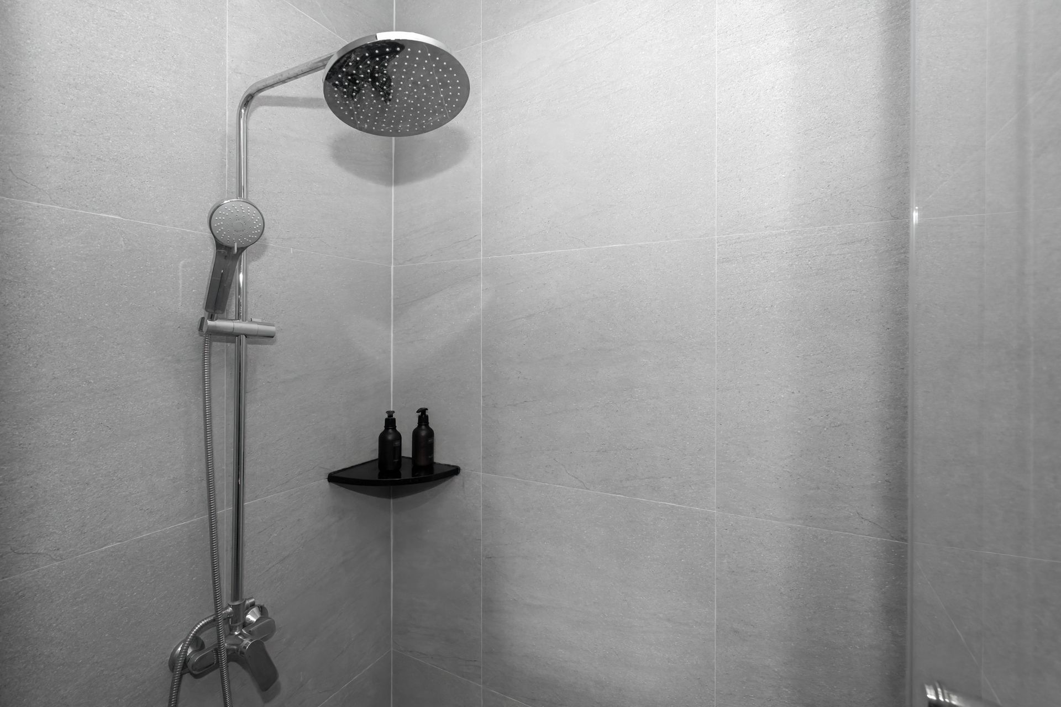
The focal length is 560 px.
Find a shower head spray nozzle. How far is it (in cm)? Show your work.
Location: (395, 84)
Edges: (325, 82), (468, 86)
Apparent size = √((468 - 325)² + (86 - 82)²) = 143 px
Physical size ≈ 26.5 cm
Distance = focal length · physical size / apparent size = 560 · 26.5 / 143 = 103.8 cm
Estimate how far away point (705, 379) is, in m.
1.179
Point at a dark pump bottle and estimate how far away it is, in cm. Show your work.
Location: (389, 445)
Edges: (389, 471), (390, 410)
Apparent size = √((390 - 389)² + (471 - 410)²) = 61 px
Physical size ≈ 15.7 cm
Distance = focal length · physical size / apparent size = 560 · 15.7 / 61 = 144.1 cm
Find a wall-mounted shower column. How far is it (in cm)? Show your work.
Location: (241, 342)
Edges: (232, 627), (266, 79)
Apparent size = √((266 - 232)² + (627 - 79)²) = 549 px
Physical size ≈ 110.5 cm
Distance = focal length · physical size / apparent size = 560 · 110.5 / 549 = 112.7 cm
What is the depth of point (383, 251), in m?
1.538
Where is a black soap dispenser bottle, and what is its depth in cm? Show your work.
Location: (424, 444)
Edges: (423, 407), (424, 473)
Apparent size = √((424 - 423)² + (473 - 407)²) = 66 px
Physical size ≈ 16.8 cm
Distance = focal length · physical size / apparent size = 560 · 16.8 / 66 = 142.5 cm
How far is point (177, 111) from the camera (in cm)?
108.6
